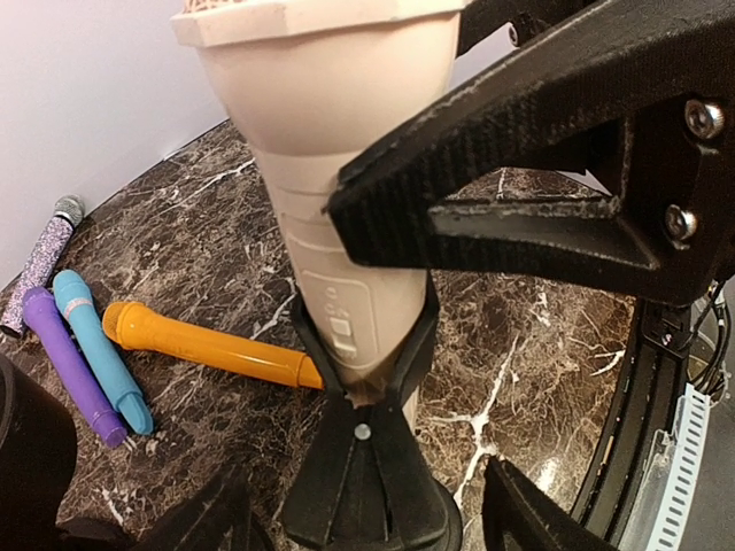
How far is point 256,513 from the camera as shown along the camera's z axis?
267mm

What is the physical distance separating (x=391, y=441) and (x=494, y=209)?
60 millimetres

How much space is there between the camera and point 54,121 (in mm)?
411

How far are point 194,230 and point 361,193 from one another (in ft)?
1.51

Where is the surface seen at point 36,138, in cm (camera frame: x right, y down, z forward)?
(-44.9, -19.4, 39.8)

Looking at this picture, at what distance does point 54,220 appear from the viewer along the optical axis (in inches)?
17.24

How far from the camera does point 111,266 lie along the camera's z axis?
0.43 meters

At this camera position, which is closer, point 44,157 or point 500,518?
point 500,518

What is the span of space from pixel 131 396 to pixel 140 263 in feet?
0.64

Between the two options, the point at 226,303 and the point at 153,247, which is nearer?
the point at 226,303

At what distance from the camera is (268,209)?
490 millimetres

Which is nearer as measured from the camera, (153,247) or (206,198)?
(153,247)

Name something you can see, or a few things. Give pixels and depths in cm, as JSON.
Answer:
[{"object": "handle", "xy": [327, 172], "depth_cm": 6.4}]

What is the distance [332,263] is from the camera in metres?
0.08

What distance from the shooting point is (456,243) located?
0.07m

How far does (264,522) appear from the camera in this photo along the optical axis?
26.2 cm

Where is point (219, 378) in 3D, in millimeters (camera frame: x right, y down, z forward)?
(-128, 94, 343)

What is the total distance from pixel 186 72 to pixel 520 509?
2.311 feet
